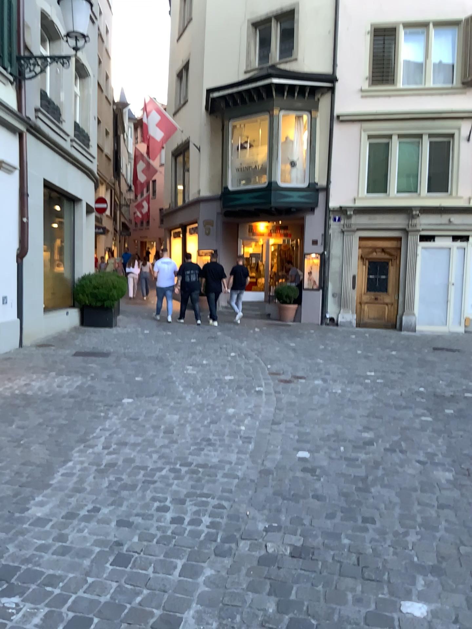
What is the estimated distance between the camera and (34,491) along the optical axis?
9.47 feet

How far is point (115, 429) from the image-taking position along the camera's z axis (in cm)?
397

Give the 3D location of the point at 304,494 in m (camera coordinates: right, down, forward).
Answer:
(0.39, 1.05, 2.97)

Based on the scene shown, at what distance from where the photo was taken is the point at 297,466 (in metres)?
3.38

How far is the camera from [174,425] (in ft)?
13.7

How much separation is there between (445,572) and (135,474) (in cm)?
177

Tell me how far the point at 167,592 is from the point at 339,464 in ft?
5.44

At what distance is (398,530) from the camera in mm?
2566

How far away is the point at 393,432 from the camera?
4.08 meters

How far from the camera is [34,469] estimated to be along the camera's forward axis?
3.18m

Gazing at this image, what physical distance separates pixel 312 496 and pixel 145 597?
1201 millimetres

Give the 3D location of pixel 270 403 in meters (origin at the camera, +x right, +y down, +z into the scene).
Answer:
(0.33, 0.90, 4.98)

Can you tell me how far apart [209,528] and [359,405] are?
2661mm

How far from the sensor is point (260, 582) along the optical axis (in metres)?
2.15

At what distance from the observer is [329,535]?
99.0 inches

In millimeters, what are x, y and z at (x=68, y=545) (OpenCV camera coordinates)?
(-748, 1072, 2369)
